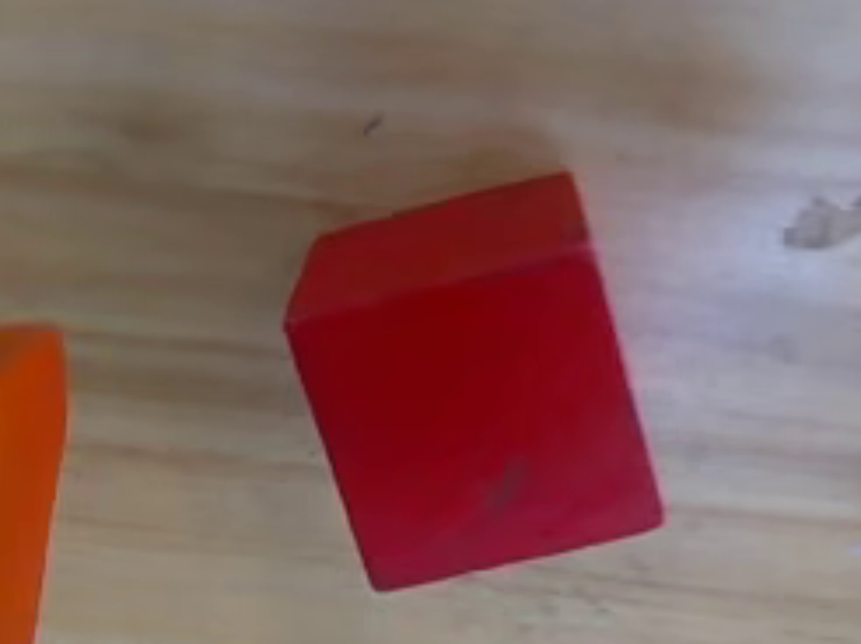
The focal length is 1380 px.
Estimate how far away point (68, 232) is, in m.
0.212
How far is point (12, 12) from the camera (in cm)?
20.2
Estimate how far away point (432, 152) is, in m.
0.205
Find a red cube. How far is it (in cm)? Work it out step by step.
Position in the image: (449, 330)
Opposite edges: (320, 427), (617, 346)
Span in pixels = √((617 - 320)² + (427 - 346)²) = 308 px
Real span ≈ 3.8 cm
Depth = focal length × real span / span in pixels = 1380 × 3.8 / 308 = 17.0 cm
